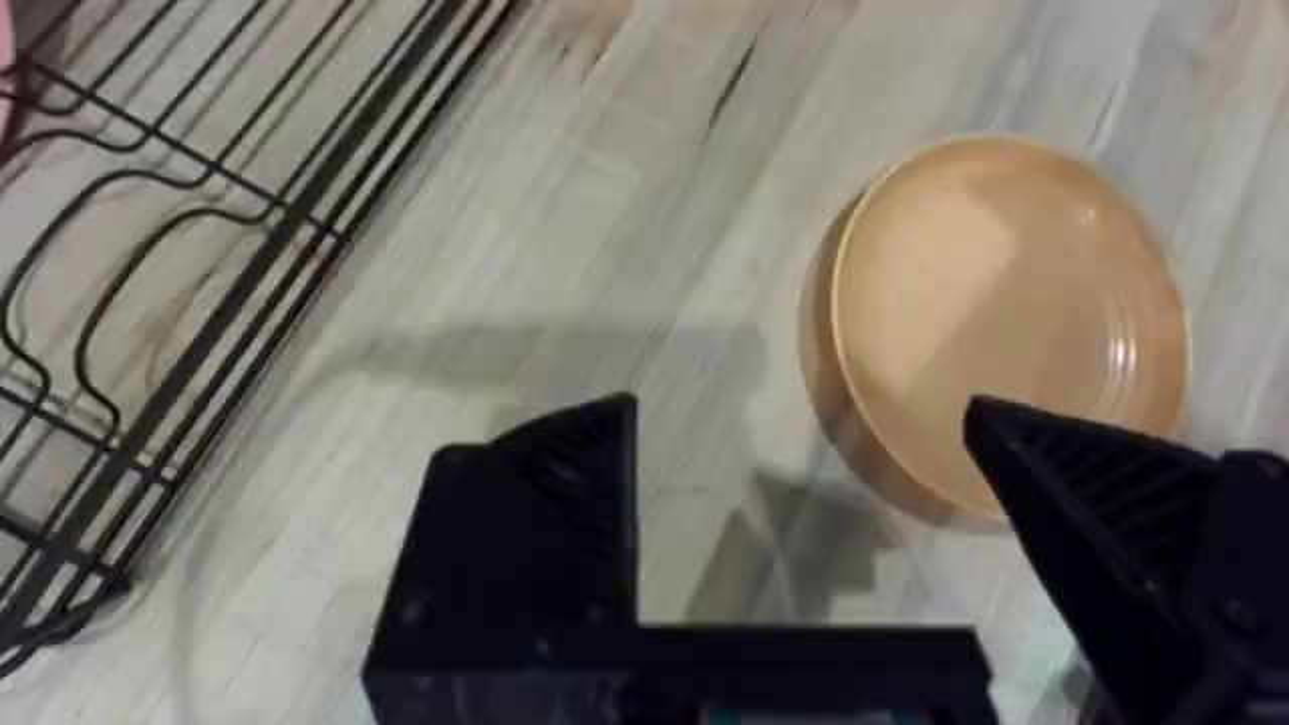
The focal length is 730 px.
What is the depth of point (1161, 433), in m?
0.337
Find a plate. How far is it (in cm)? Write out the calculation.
Pixel: (999, 303)
Edge pixels: (817, 416), (1155, 233)
Span in pixels = √((1155 − 817)² + (416 − 233)²) = 384 px
Physical span ≈ 18.7 cm
Depth = focal length × physical span ÷ span in pixels = 730 × 18.7 ÷ 384 = 35.5 cm
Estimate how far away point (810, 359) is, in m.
0.332
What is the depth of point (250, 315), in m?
0.296
